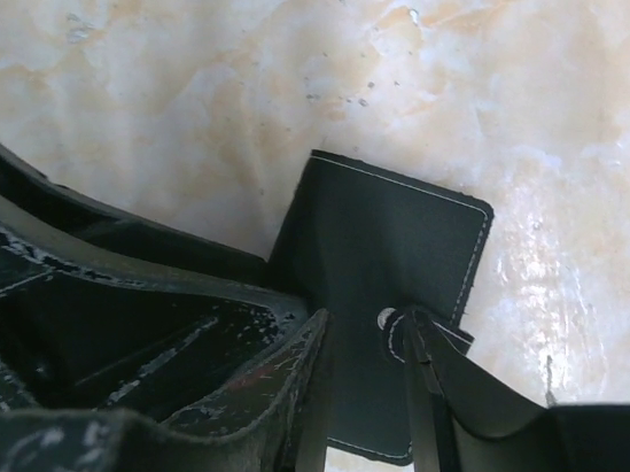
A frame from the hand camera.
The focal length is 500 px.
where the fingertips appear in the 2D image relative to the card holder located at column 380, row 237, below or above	below
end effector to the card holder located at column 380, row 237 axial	1.7 inches
